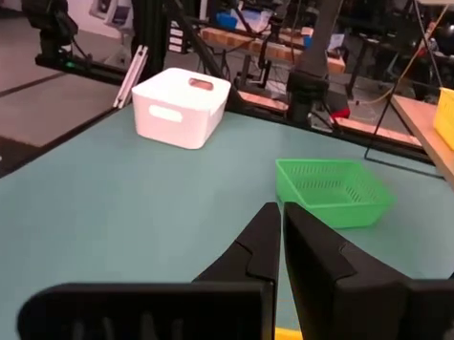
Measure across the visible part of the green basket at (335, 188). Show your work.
Physical size: about 16.3 cm
Edges: (277, 193), (389, 193)
Apparent size = 389 - 277 = 112 px
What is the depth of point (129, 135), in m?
0.545
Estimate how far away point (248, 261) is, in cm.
6.7
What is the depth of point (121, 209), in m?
0.390
